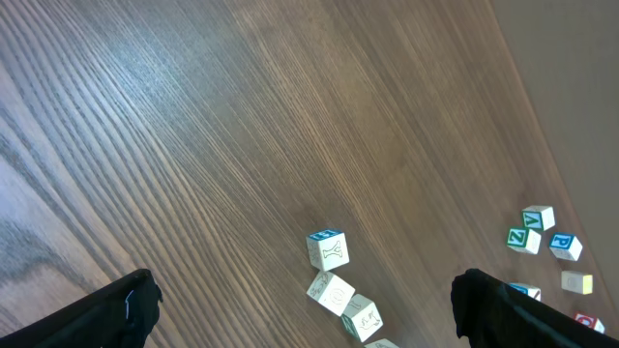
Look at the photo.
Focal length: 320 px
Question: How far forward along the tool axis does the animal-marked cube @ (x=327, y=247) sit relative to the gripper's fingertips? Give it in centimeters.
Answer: 16.6 centimetres

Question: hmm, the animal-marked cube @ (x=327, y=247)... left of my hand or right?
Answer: Right

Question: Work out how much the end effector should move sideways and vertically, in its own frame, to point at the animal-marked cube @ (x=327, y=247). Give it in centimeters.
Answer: 1.7 centimetres right, 12.1 centimetres down

